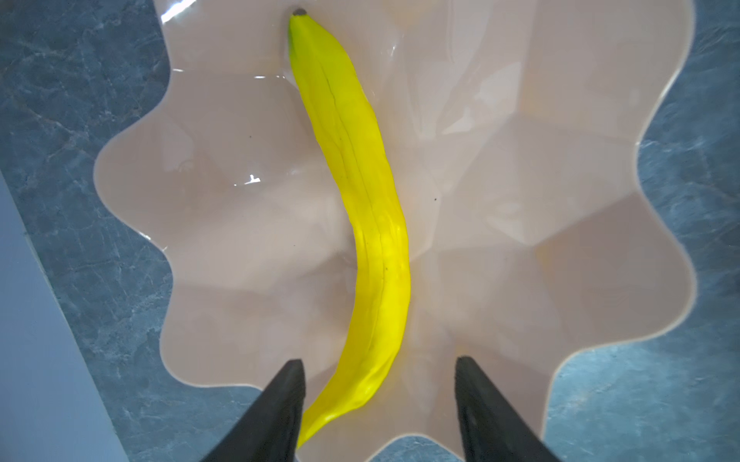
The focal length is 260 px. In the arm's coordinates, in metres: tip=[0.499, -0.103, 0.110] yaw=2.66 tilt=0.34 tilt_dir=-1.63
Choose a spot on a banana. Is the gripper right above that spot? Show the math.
Banana: at (332, 95)
Spot straight below the gripper: (383, 315)
Error right in the image: about -0.024 m
Error up in the image: about 0.102 m
Image right, in the arm's axes = (cos(yaw), sin(yaw)) = (cos(2.66), sin(2.66)) = (-0.886, 0.463)
Image up, in the arm's axes = (-sin(yaw), cos(yaw)) = (-0.463, -0.886)
Move = error right * image right + error up * image up = -0.024 * (-0.886, 0.463) + 0.102 * (-0.463, -0.886) = (-0.026, -0.101) m
New position = tip + move = (0.499, -0.103) + (-0.026, -0.101) = (0.473, -0.204) m
Length of the move = sqrt((-0.026)^2 + (-0.101)^2) = 0.104 m
Lined up (within 0.02 m)? 0.104 >= 0.02, so no
